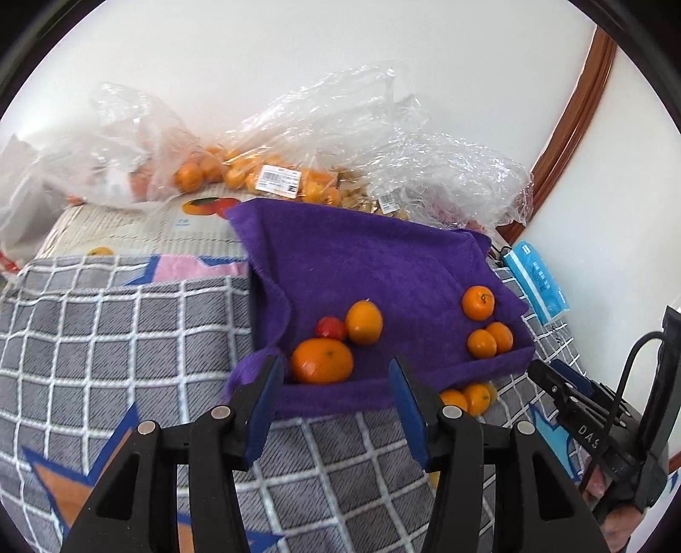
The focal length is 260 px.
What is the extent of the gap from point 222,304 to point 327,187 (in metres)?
0.21

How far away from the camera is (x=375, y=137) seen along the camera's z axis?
1.074ft

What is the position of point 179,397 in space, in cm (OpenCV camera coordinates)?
(-10.4, 6.8, 14.2)

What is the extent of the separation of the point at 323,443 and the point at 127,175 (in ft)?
1.02

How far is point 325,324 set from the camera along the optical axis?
19.6 cm

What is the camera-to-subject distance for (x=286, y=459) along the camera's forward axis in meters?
0.14

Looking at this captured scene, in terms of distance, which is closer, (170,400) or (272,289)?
(170,400)

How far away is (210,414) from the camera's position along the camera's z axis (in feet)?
0.23

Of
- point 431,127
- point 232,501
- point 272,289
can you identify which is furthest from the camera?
point 431,127

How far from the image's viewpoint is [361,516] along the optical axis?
0.13 metres

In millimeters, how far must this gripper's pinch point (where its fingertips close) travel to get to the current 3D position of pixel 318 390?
30

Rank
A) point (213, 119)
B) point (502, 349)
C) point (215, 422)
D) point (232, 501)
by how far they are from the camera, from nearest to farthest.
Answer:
point (232, 501)
point (215, 422)
point (502, 349)
point (213, 119)

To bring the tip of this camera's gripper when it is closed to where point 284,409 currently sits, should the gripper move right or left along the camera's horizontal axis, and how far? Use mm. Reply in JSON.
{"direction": "left", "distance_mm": 32}

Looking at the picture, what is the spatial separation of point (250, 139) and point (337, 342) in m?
0.28

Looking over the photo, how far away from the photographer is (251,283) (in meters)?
0.19

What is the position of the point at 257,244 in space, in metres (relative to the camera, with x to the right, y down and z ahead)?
(-0.066, -0.043, 0.211)

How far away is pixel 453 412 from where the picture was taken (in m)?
0.07

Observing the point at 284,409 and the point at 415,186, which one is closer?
the point at 284,409

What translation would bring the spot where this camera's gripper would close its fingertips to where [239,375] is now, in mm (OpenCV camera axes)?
(-57, 13, 13)

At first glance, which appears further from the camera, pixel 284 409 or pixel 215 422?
pixel 284 409

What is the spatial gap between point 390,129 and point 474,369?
0.34 m

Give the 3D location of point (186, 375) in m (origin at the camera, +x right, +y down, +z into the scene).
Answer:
(-0.103, 0.055, 0.153)

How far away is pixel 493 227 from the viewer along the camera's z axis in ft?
1.59

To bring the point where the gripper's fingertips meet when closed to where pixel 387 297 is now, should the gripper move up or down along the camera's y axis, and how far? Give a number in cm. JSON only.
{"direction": "up", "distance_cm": 3.3}

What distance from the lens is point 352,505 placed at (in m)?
0.13

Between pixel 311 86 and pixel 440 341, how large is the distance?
33.6cm

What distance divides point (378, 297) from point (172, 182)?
0.26m
